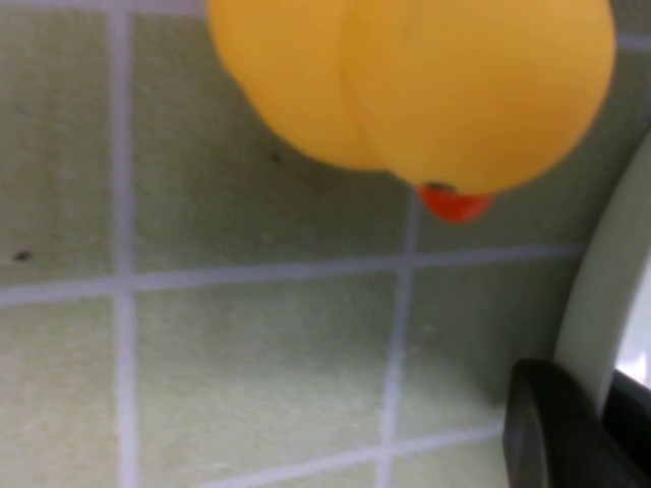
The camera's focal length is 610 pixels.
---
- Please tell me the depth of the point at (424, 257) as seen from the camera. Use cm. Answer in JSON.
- {"result_cm": 11.2}
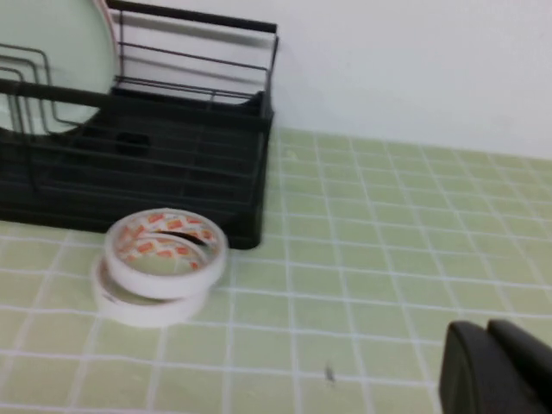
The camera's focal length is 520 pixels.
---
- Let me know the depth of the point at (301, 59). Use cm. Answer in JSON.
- {"result_cm": 69.3}
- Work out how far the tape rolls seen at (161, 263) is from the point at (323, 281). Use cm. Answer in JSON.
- {"result_cm": 14.0}
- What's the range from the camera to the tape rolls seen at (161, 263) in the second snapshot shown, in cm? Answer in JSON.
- {"result_cm": 44.3}
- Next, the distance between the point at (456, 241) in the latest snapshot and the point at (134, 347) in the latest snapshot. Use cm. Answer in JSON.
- {"result_cm": 33.8}
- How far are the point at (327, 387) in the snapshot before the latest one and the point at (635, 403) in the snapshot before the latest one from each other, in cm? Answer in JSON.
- {"result_cm": 5.0}
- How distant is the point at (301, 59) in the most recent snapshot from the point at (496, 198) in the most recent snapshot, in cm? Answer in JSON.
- {"result_cm": 30.2}
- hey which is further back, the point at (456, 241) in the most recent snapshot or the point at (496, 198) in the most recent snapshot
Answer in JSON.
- {"result": "point at (496, 198) in the most recent snapshot"}
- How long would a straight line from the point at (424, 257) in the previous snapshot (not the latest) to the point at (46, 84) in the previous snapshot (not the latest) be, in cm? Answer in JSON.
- {"result_cm": 6.7}
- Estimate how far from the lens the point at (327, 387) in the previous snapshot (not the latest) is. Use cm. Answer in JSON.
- {"result_cm": 11.2}
